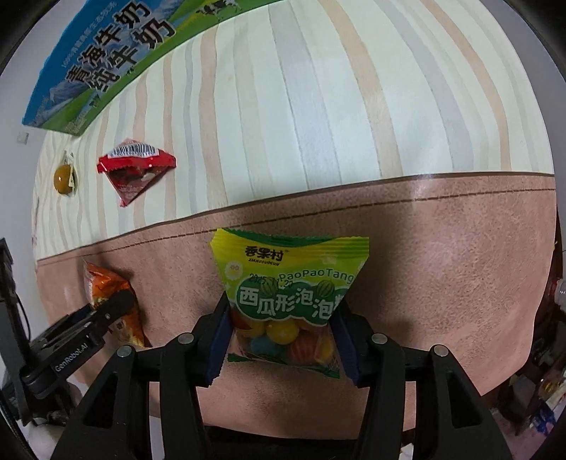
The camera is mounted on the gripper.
Question: which is nearer, the spot at pixel (375, 226) or the spot at pixel (179, 327)
1: the spot at pixel (179, 327) 2: the spot at pixel (375, 226)
Answer: 2

Question: The spot at pixel (213, 282) or the spot at pixel (289, 321): which one is farther away from the camera?
1: the spot at pixel (213, 282) 2: the spot at pixel (289, 321)
Answer: 1

Question: If you measured from the camera, would the spot at pixel (129, 257) or the spot at pixel (347, 102) be closer?
1: the spot at pixel (347, 102) 2: the spot at pixel (129, 257)
Answer: 1

Question: Looking at this photo, what's the depth of the spot at pixel (374, 86)?
1: 0.164 m 2: 0.085 m
Answer: 2

